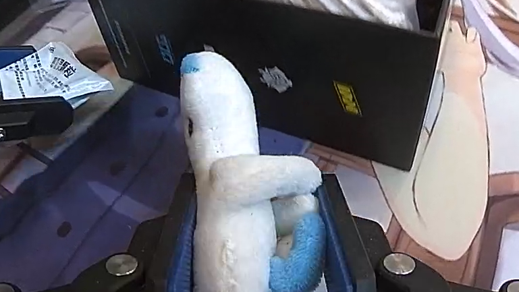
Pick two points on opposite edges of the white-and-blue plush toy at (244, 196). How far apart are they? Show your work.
Physical size ≈ 3.2 cm
Endpoints: (197, 200), (314, 191)
Size in pixels = √((314 − 197)² + (200 − 191)²) = 117 px
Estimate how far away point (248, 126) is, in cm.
12.2
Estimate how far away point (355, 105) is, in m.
0.163
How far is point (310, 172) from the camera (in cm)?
10.8
